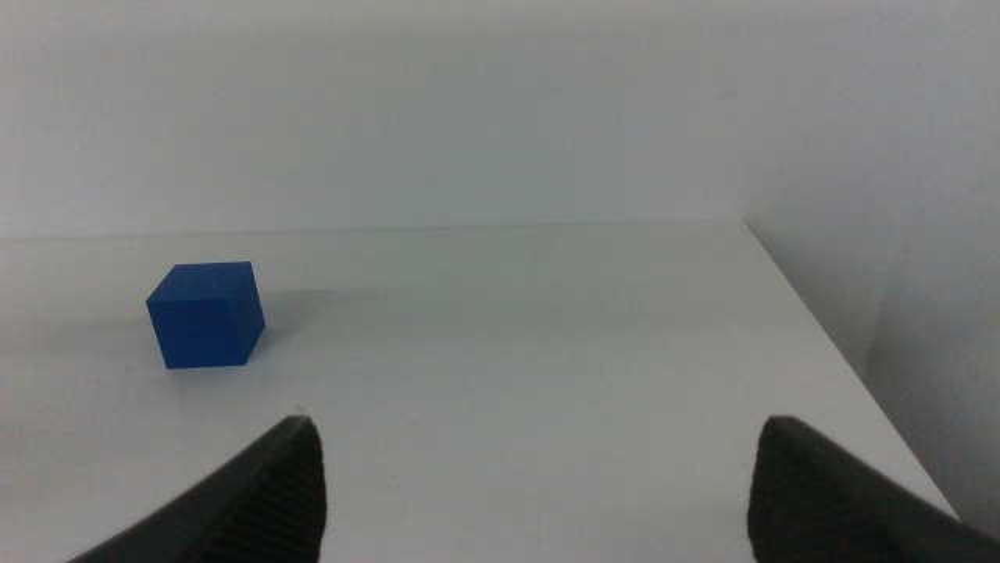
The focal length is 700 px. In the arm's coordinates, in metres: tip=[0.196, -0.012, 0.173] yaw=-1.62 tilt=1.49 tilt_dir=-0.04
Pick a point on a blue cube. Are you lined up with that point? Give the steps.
Blue cube: pixel (203, 304)
Going straight down, the gripper lands: below the picture
Error right in the picture ≈ -0.193 m
Error up in the picture ≈ 0.292 m
Picture right, in the arm's axes = (cos(yaw), sin(yaw)) = (cos(-1.62), sin(-1.62)) = (-0.049, -0.999)
Picture up, in the arm's axes = (-sin(yaw), cos(yaw)) = (0.999, -0.049)
Move = error right × picture right + error up × picture up = -0.193 × (-0.049, -0.999) + 0.292 × (0.999, -0.049) = (0.301, 0.178) m
New position = tip + move = (0.196, -0.012) + (0.301, 0.178) = (0.497, 0.166) m
Length of the move = √(0.301² + 0.178²) = 0.350 m
Lined up (within 0.02 m)? 0.350 ≥ 0.02, so no
